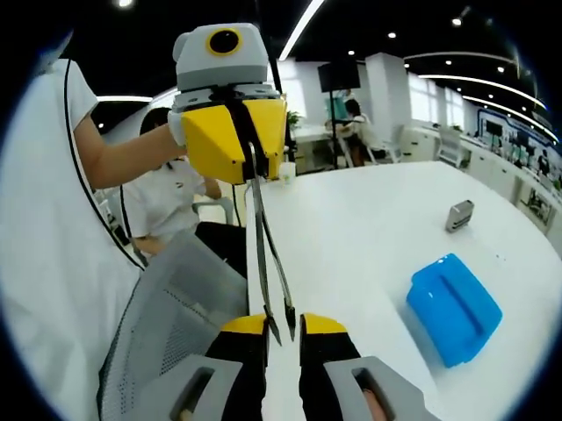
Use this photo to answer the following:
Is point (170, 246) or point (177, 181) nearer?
point (170, 246)

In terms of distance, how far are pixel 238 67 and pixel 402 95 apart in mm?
4568

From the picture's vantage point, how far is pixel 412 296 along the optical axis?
22.1cm

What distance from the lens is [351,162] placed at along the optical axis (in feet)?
7.110

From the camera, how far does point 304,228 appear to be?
17.60 inches

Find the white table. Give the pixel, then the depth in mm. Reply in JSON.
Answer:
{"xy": [369, 228], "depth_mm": 406}

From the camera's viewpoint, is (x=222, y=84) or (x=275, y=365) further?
(x=275, y=365)

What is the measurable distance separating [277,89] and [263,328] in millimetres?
932

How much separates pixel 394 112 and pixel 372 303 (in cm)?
429.5

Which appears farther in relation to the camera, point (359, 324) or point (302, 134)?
point (302, 134)

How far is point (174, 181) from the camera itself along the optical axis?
74.3cm

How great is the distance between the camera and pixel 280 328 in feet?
0.811

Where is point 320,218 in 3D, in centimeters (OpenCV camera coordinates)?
(9.5, -1.6, 47.2)

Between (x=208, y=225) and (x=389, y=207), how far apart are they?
758 mm

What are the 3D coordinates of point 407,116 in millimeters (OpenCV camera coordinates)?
(2860, -2503, 2998)

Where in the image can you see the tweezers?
(262,254)

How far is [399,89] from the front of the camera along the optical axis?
2.583m

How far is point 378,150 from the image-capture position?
6.142ft

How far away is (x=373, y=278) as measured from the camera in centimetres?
29.1
